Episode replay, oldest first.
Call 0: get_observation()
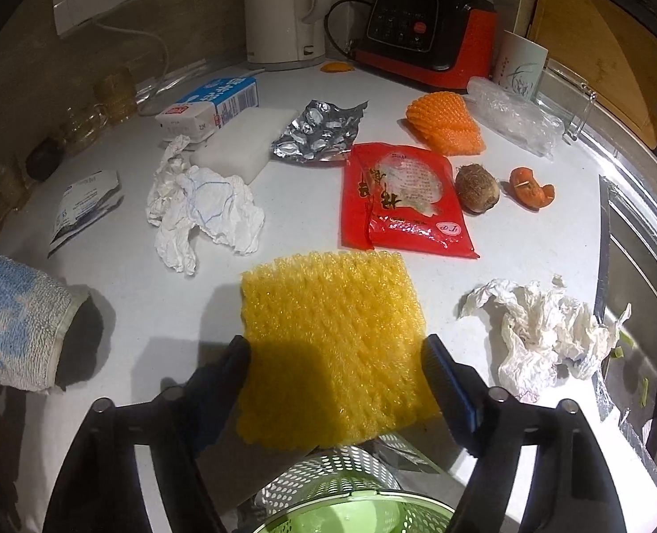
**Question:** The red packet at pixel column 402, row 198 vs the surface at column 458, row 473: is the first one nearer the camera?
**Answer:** No

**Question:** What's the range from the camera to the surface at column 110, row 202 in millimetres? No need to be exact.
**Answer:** Approx. 196 mm

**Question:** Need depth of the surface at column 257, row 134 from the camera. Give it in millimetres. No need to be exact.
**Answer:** Approx. 206 mm

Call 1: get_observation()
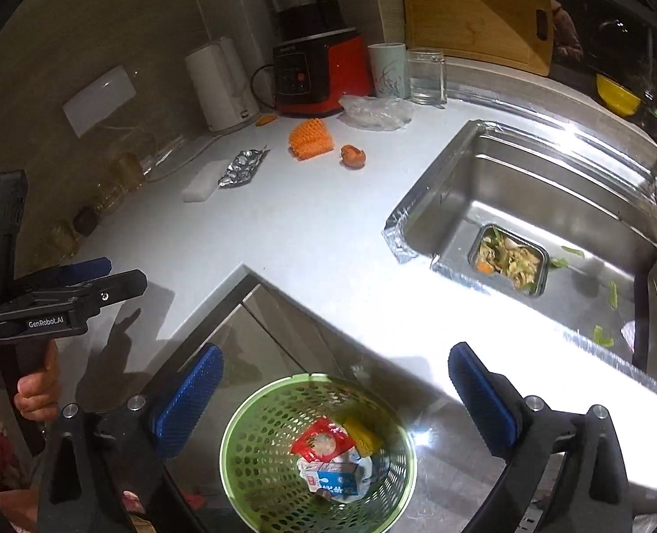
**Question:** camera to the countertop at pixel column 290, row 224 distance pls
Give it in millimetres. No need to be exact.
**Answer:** Approx. 322 mm

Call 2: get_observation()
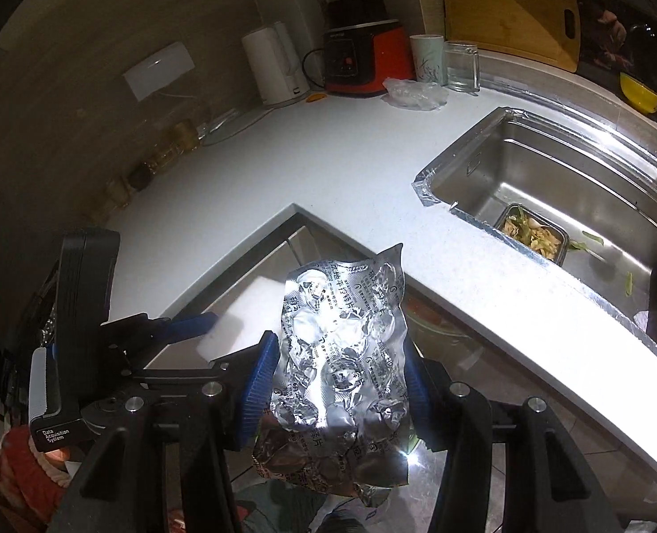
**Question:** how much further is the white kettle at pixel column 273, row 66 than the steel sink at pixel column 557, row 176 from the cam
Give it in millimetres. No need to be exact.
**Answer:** Approx. 168 mm

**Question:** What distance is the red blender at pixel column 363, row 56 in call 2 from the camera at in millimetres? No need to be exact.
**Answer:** Approx. 485 mm

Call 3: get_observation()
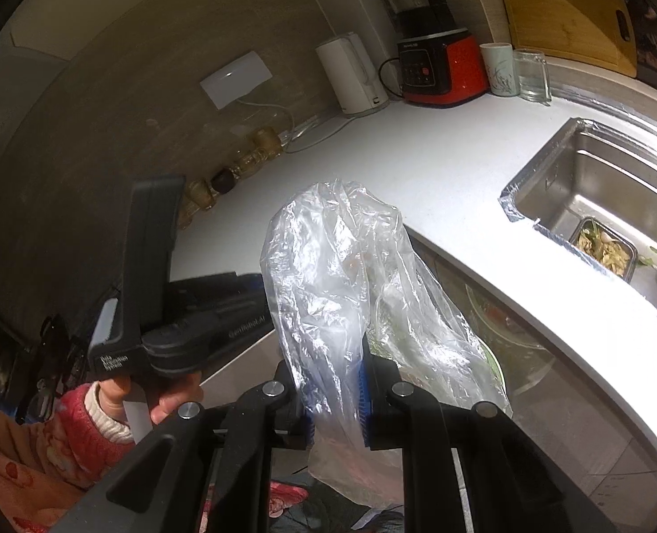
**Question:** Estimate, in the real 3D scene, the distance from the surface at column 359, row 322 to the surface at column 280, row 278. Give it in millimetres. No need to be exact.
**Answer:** Approx. 39 mm

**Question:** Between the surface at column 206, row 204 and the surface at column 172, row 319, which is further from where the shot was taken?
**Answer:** The surface at column 206, row 204

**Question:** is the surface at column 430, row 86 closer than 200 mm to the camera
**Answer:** No

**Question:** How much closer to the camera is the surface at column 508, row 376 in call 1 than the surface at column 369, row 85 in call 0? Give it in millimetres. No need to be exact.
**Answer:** 155 mm

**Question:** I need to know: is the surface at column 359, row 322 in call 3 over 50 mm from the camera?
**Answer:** Yes

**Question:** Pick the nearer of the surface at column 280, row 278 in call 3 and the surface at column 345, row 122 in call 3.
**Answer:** The surface at column 280, row 278 in call 3

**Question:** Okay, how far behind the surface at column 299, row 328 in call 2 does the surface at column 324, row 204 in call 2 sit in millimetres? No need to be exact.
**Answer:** Approx. 223 mm

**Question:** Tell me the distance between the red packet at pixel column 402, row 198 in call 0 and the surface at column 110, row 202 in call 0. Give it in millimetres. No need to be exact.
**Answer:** Approx. 262 mm

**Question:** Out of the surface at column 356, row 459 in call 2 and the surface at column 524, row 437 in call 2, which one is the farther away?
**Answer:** The surface at column 356, row 459 in call 2

